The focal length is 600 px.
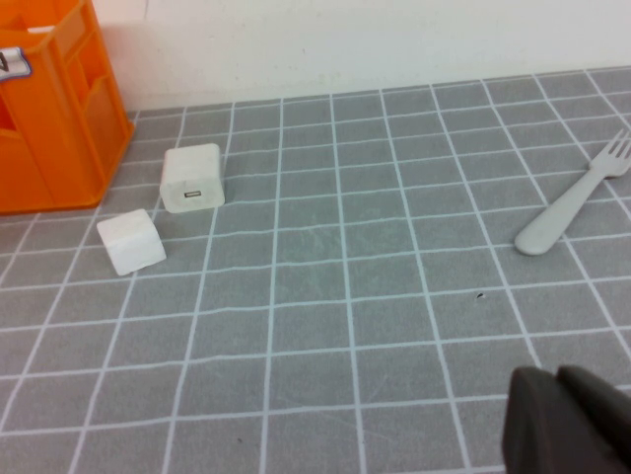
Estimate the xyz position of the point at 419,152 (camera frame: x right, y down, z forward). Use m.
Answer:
(0.094, -0.087, 0.532)

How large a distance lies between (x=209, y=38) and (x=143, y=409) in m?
0.401

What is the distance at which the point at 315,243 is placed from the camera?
0.441 metres

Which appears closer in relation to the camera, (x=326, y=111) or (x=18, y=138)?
(x=18, y=138)

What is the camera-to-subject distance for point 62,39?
45.6 cm

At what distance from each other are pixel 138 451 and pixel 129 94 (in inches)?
16.91

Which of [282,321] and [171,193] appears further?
[171,193]

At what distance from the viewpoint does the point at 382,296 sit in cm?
39.0

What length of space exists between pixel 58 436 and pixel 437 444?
0.201m

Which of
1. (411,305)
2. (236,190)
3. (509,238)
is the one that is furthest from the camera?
(236,190)

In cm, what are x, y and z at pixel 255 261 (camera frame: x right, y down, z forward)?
(-4.1, 0.8, 43.0)

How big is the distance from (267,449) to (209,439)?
3.2 cm

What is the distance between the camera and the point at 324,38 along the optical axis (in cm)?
60.5

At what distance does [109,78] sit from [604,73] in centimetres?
49.1

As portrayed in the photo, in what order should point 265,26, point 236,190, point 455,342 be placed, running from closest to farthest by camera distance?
point 455,342, point 236,190, point 265,26

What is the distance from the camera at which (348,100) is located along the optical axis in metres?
0.624

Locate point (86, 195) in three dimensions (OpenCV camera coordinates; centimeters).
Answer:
(-18.5, -4.5, 49.1)

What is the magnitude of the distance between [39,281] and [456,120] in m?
0.388

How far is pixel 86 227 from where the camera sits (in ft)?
1.580

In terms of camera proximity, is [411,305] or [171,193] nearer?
[411,305]

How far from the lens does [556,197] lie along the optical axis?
462 mm

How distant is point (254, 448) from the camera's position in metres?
0.308

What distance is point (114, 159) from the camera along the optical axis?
1.783ft
